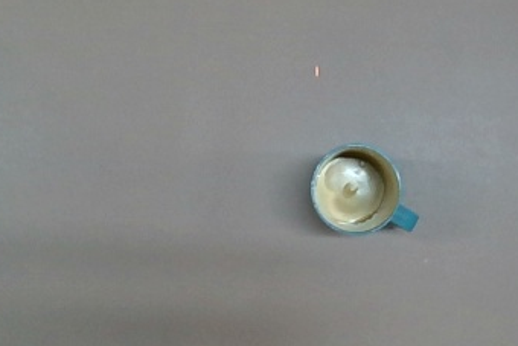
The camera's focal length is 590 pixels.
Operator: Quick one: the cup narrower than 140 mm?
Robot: yes
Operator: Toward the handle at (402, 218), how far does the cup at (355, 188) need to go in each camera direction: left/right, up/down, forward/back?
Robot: right: 47 mm, down: 31 mm, back: 17 mm
